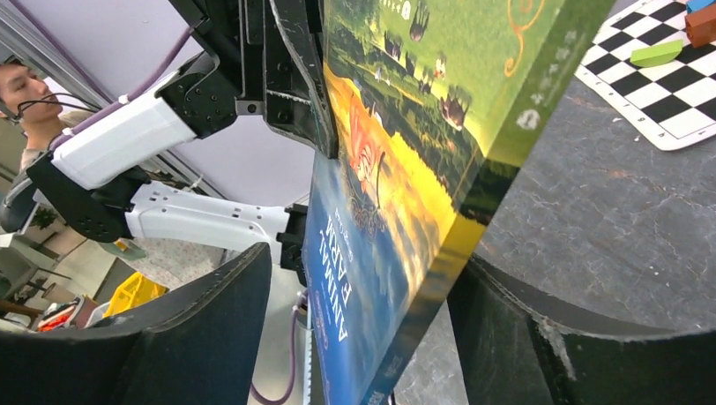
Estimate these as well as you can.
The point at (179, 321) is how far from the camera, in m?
0.074
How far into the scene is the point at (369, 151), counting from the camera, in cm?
14.6
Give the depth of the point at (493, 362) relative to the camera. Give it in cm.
9.1
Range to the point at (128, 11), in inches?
23.7
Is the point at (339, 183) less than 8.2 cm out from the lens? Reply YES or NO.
NO
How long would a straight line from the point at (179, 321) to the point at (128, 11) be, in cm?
70.1
